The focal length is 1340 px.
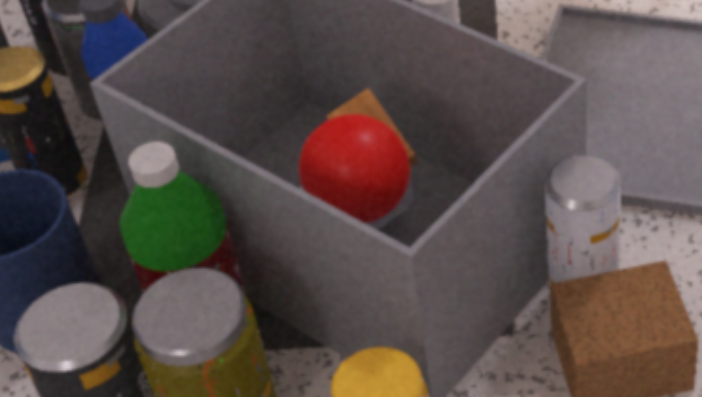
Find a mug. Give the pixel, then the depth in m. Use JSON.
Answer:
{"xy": [2, 229], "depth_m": 1.076}

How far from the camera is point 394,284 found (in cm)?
89.1

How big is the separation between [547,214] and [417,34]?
188 millimetres

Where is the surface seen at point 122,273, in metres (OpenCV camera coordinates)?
(-0.180, 0.059, 1.106)

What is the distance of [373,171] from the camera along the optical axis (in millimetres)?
948

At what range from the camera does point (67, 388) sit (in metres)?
0.925

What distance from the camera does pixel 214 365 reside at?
88.4cm

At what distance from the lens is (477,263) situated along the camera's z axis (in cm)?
93.0

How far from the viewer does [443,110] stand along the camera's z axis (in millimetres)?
1081

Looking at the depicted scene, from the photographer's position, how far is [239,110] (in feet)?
3.754

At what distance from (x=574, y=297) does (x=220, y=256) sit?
0.251m

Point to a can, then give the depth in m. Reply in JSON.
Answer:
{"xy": [87, 369], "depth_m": 0.915}

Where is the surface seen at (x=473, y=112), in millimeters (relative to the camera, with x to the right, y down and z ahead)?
(96, -68, 1054)

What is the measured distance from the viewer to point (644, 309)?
36.81 inches
